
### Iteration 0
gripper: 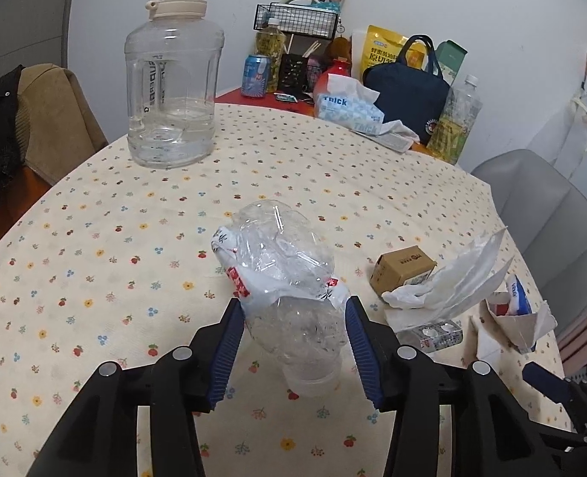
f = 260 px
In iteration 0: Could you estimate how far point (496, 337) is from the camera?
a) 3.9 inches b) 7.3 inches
b
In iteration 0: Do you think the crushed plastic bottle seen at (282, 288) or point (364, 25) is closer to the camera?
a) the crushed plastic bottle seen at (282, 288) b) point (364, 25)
a

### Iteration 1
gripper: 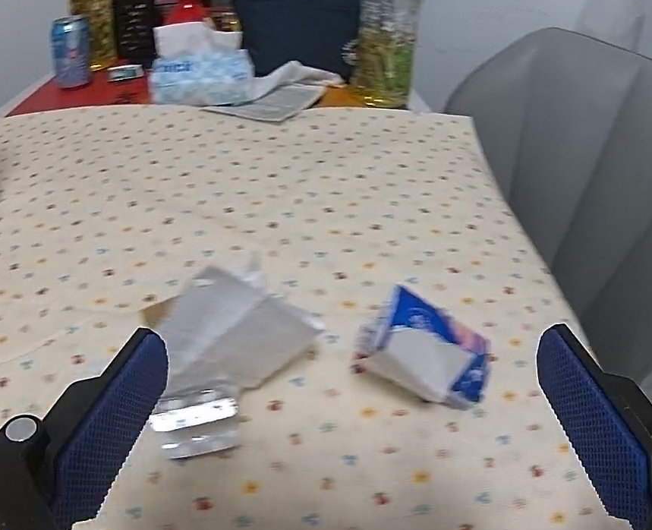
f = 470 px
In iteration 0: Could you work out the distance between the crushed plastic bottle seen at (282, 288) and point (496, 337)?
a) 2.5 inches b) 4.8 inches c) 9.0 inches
c
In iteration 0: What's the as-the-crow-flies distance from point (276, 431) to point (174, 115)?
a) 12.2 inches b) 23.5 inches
a
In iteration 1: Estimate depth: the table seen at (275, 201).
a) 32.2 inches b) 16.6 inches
b
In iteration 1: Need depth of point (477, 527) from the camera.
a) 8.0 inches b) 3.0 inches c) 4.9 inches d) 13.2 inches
a
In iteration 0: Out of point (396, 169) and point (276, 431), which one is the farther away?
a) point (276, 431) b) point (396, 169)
b
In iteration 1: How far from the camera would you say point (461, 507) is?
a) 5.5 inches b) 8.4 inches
b
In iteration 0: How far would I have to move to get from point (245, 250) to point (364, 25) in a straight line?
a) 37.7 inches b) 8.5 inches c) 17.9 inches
a
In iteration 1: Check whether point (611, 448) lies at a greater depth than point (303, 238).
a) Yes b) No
b
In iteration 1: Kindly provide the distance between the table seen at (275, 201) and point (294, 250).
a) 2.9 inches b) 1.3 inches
a
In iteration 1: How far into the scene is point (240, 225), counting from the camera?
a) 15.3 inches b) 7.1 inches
a
